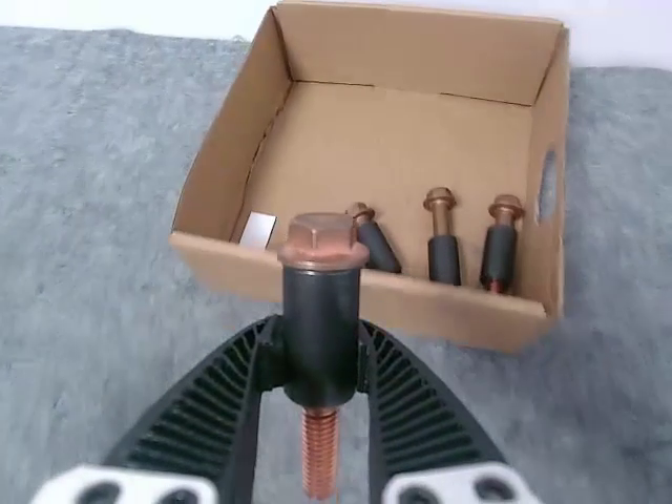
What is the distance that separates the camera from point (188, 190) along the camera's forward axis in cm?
25.8

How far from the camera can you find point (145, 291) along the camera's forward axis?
0.987 feet

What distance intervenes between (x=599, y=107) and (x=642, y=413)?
0.207 meters

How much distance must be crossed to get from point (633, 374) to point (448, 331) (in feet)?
0.332

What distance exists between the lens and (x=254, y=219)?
0.314 metres

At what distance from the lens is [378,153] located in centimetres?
33.2

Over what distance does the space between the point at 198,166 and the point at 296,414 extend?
0.485 feet

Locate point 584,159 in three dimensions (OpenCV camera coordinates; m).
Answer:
(0.159, -0.062, 0.317)

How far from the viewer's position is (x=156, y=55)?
39.8 centimetres

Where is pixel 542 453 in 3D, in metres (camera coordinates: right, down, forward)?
(0.100, 0.102, 0.243)

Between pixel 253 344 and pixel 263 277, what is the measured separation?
0.135m

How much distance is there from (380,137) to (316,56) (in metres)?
0.075

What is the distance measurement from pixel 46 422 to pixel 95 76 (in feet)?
0.900

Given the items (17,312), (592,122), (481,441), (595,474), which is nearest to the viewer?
(481,441)

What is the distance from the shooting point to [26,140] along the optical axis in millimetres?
366

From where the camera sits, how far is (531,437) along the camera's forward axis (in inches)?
9.69

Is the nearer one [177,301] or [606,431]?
[606,431]

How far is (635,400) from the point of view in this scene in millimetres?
249

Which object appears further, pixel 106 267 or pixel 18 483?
pixel 106 267

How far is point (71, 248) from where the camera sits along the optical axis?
0.319 m

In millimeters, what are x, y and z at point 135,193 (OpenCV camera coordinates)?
(-148, -41, 336)

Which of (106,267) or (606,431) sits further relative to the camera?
(106,267)

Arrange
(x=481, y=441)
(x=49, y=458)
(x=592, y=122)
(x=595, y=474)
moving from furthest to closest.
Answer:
1. (x=592, y=122)
2. (x=49, y=458)
3. (x=595, y=474)
4. (x=481, y=441)
